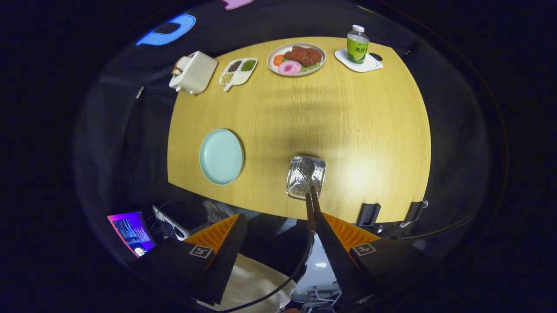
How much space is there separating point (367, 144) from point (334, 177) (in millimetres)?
132

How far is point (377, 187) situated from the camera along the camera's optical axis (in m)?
0.312

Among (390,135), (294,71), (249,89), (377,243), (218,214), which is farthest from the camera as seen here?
(218,214)

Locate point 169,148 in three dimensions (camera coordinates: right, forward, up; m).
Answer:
(-0.613, 0.600, 0.090)

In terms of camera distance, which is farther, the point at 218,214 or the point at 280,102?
the point at 218,214

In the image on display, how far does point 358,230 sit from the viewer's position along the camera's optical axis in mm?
93

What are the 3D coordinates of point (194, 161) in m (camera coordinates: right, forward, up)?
(-0.376, 0.530, 0.004)

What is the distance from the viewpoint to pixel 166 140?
0.840 meters

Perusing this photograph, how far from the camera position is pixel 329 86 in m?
0.352

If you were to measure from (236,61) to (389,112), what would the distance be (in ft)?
2.050

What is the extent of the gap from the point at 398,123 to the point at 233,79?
59.1 cm

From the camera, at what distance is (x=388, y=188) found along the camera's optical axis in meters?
0.300

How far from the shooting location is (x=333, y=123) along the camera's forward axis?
0.354 meters

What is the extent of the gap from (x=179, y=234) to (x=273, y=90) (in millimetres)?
1095

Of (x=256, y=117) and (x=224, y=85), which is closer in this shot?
(x=256, y=117)

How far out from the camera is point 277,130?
0.408 meters

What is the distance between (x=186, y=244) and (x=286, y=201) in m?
0.359

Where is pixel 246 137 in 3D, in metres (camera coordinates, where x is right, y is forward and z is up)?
(-0.114, 0.442, 0.091)

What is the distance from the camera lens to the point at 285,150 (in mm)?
402

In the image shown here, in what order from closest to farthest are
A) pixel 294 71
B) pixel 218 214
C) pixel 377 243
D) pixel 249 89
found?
1. pixel 377 243
2. pixel 294 71
3. pixel 249 89
4. pixel 218 214

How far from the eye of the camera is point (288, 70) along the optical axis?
1.220 ft

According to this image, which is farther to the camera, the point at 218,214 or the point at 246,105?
the point at 218,214

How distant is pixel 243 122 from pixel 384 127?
0.436 m
